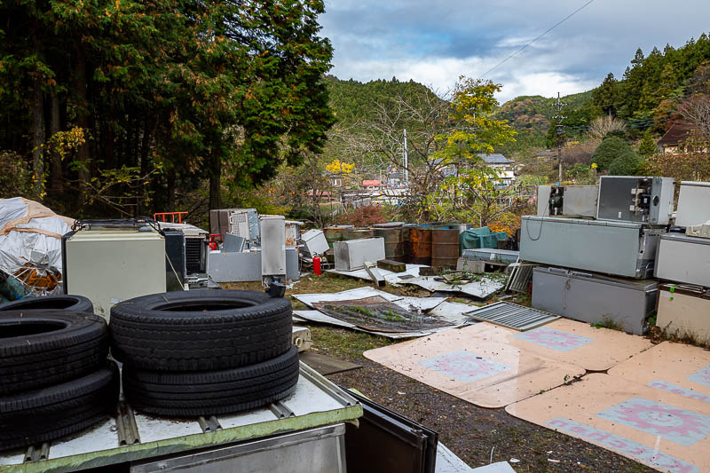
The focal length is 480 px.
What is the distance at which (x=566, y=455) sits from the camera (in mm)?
3816

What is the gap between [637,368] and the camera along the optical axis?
5.63 metres

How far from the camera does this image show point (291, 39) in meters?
17.4

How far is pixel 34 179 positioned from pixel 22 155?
115 inches

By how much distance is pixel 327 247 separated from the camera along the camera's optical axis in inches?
501

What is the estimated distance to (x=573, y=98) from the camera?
58.5 m

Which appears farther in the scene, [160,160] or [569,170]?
[569,170]

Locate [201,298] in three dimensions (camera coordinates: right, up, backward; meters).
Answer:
(-0.84, -0.34, -2.62)

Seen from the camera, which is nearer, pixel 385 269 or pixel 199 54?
pixel 385 269

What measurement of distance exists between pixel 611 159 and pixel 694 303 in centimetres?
2715

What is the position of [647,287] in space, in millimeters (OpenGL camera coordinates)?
(4128, -727, -6789)

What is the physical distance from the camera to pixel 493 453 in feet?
12.8

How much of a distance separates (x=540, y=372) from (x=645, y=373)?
1.16m

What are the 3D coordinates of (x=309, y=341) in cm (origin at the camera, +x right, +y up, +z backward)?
(-56, -128, -587)

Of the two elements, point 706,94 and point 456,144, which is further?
point 706,94

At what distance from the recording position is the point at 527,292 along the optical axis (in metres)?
8.66

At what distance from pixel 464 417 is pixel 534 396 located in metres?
0.93

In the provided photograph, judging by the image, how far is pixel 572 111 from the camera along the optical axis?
48.2m

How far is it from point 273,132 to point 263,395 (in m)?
15.4

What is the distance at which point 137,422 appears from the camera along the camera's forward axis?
6.67 feet

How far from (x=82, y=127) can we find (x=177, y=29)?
3.78 m

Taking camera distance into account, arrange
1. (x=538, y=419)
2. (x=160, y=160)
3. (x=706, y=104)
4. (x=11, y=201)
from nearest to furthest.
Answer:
(x=538, y=419)
(x=11, y=201)
(x=160, y=160)
(x=706, y=104)

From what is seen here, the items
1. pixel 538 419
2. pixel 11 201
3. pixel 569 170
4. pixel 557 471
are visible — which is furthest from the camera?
pixel 569 170
